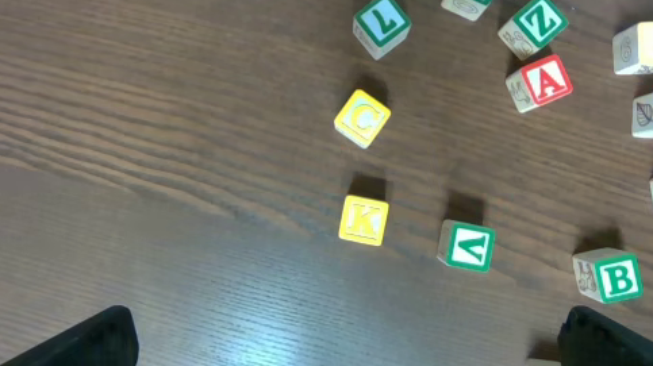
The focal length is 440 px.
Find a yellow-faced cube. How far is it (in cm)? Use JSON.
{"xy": [365, 211], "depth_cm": 30.2}
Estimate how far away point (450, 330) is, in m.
0.331
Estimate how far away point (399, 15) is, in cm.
30.5
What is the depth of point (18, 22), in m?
0.336
